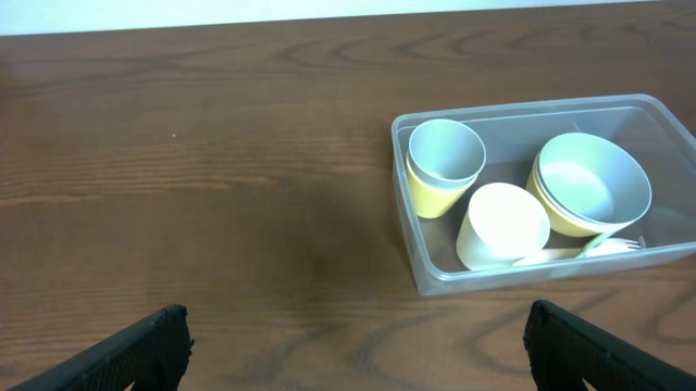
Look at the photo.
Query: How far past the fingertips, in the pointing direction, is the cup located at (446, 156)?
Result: 29.0 cm
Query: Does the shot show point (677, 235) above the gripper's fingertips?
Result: yes
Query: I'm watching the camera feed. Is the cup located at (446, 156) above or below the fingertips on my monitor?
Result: above
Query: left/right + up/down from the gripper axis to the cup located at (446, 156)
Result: right 10.3 cm; down 5.7 cm
